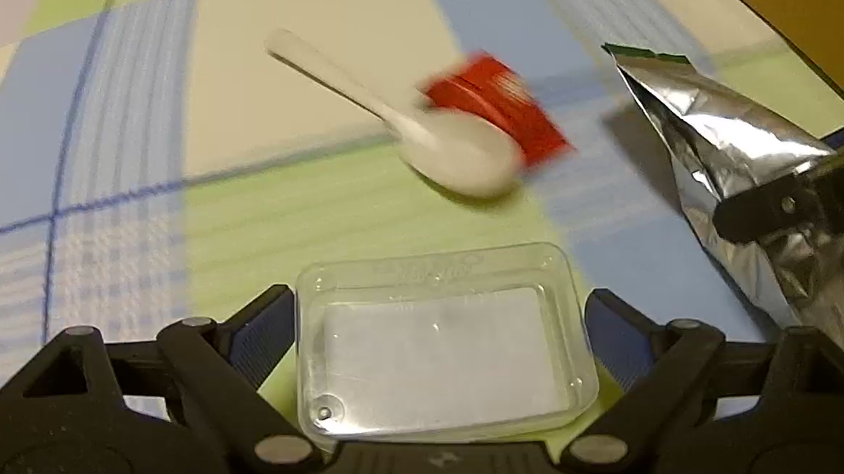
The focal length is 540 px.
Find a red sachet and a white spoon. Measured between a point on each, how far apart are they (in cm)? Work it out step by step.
Red sachet: at (486, 89), depth ≈ 23.5 cm
White spoon: at (458, 151), depth ≈ 22.3 cm
Difference across the image ≈ 3.0 cm
Depth difference = 23.5 - 22.3 = 1.2 cm
Total distance = √(difference across the image² + depth difference²) = √(3.0² + 1.2²) = 3.2 cm
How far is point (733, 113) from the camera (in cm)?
18.0
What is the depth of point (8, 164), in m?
0.22
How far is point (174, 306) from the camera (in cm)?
18.5
